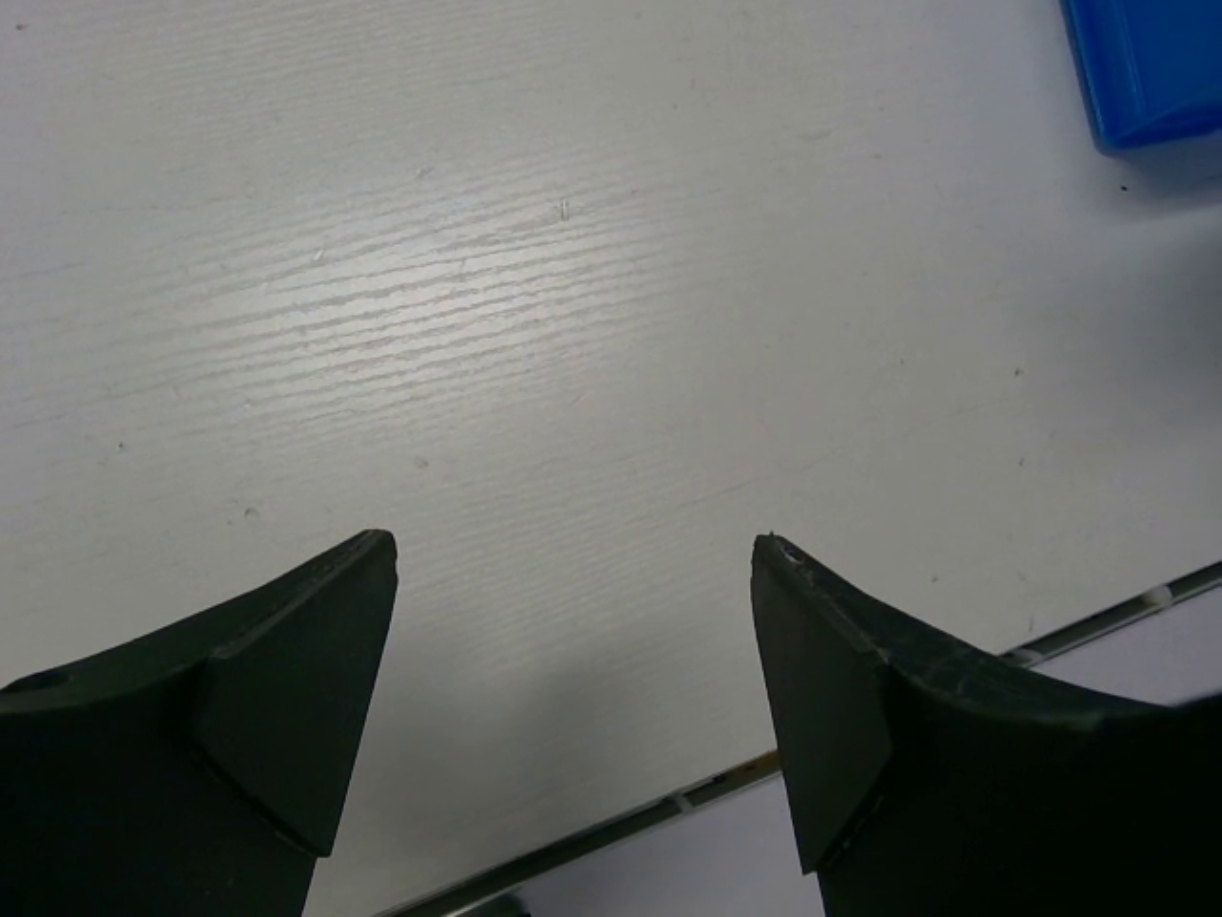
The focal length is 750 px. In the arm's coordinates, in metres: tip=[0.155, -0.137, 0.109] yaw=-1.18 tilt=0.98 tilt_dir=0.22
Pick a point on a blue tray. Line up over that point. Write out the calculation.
Blue tray: at (1148, 52)
Where the gripper would land: (507, 539)
Error right in the picture ≈ 0.241 m
Error up in the picture ≈ 0.185 m
Picture right, in the arm's axes = (cos(yaw), sin(yaw)) = (cos(-1.18), sin(-1.18)) = (0.381, -0.925)
Picture up, in the arm's axes = (-sin(yaw), cos(yaw)) = (0.925, 0.381)
Move = error right * picture right + error up * picture up = 0.241 * (0.381, -0.925) + 0.185 * (0.925, 0.381) = (0.263, -0.152) m
Goal = tip + move = (0.155, -0.137) + (0.263, -0.152) = (0.418, -0.289) m
Distance to move = sqrt(0.263^2 + (-0.152)^2) = 0.304 m
Lined up before moving (within 0.02 m)? 0.304 >= 0.02, so no
